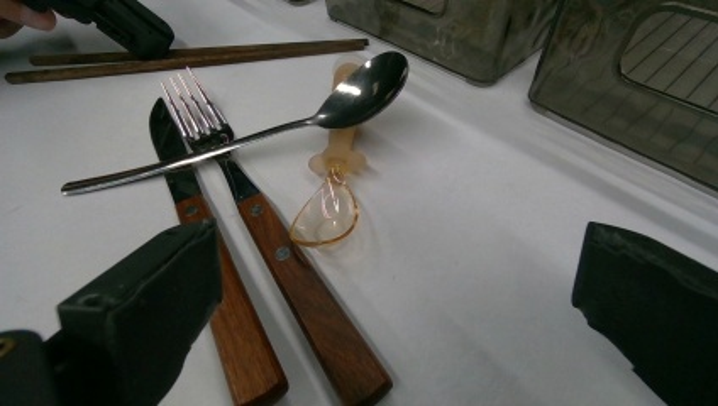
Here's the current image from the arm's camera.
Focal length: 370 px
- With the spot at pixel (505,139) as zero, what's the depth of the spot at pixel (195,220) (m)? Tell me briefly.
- Close to -0.024 metres.
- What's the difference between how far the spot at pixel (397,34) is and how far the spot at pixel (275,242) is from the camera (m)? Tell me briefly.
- The spot at pixel (397,34) is 0.089 metres farther back.
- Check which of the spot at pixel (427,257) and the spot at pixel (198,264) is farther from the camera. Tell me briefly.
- I'd go with the spot at pixel (427,257).
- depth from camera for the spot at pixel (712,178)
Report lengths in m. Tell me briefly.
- About 0.152 metres.
